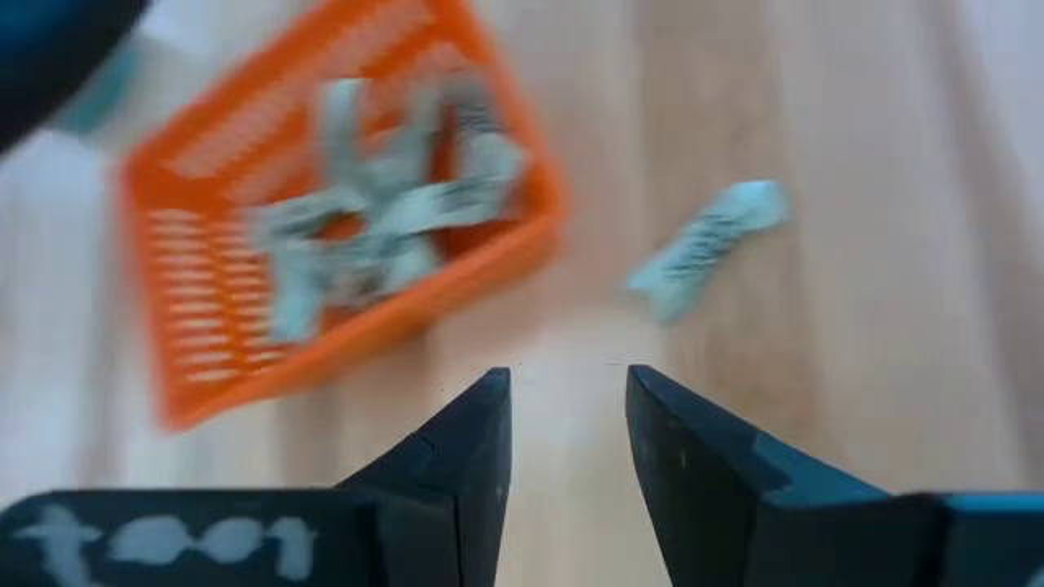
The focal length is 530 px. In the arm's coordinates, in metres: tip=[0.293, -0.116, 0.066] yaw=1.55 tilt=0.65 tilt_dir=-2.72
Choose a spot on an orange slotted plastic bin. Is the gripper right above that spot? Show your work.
Orange slotted plastic bin: at (230, 160)
Going straight down, the gripper lands at: (624, 404)
Offset right in the image ≈ -0.147 m
Offset up in the image ≈ 0.097 m
Image right, in the arm's axes = (cos(yaw), sin(yaw)) = (cos(1.55), sin(1.55)) = (0.021, 1.000)
Image up, in the arm's axes = (-sin(yaw), cos(yaw)) = (-1.000, 0.021)
Move = offset right × image right + offset up × image up = -0.147 × (0.021, 1.000) + 0.097 × (-1.000, 0.021) = (-0.100, -0.145) m
Goal = tip + move = (0.293, -0.116) + (-0.100, -0.145) = (0.193, -0.261) m
Length of the move = √((-0.100)² + (-0.145)²) = 0.176 m
Lined up (within 0.02 m)? 0.176 ≥ 0.02, so no
